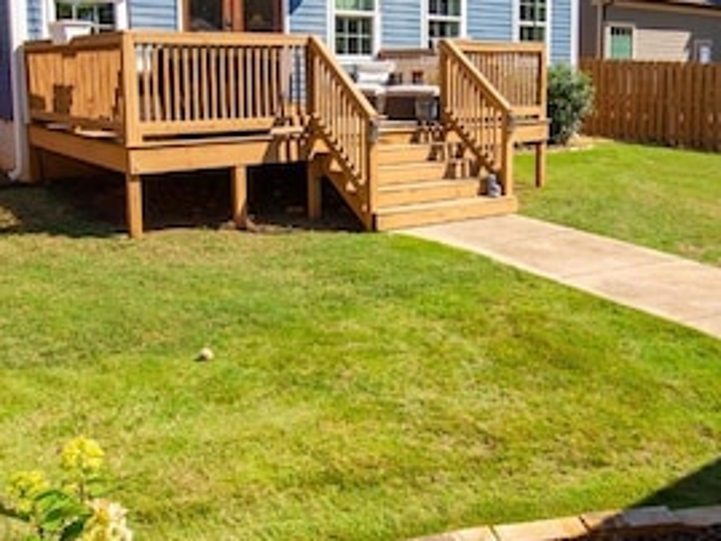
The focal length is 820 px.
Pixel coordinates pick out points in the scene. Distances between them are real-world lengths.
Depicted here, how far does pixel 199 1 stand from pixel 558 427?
29.1 ft

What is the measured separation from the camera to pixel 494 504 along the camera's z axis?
326 cm

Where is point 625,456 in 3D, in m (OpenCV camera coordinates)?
(1.18, 0.81, 3.64)

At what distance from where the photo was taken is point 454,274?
6.44 meters

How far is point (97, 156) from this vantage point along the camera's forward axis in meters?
8.58

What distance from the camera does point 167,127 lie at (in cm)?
786

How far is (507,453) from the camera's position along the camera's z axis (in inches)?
146

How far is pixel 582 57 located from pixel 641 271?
12.3 metres

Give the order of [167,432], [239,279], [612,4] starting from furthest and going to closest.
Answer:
[612,4], [239,279], [167,432]

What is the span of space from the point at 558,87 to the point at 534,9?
178 cm

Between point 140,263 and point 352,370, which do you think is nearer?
point 352,370

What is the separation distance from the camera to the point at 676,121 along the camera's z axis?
15119 millimetres

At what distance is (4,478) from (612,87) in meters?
14.6

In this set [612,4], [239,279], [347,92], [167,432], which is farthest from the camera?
[612,4]

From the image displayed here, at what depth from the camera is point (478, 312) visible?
5.56 m

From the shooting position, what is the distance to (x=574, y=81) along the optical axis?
43.9 feet

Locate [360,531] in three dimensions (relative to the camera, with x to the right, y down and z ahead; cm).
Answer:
(1, 93, 311)

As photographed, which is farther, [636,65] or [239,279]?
[636,65]

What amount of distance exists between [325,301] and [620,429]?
8.36 ft

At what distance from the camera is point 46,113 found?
9875 millimetres

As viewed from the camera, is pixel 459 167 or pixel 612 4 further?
pixel 612 4

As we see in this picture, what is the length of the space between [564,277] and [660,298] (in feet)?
2.59

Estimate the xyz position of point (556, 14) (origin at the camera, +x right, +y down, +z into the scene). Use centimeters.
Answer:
(363, -474, 1439)
